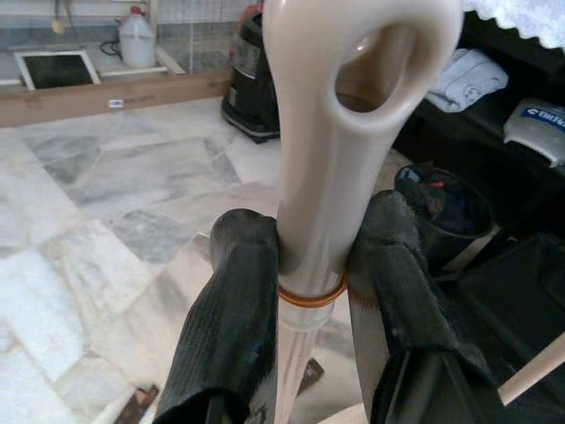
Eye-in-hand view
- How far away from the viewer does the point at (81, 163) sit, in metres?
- Roughly 1.212 m.
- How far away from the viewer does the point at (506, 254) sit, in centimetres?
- Maybe 97.1 cm.
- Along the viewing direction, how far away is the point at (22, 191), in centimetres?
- That's 108.6 cm.
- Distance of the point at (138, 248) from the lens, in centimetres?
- Close to 103.1 cm.
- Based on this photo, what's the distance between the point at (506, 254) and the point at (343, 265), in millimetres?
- The distance is about 1058 mm.
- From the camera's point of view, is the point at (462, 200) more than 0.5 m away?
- yep
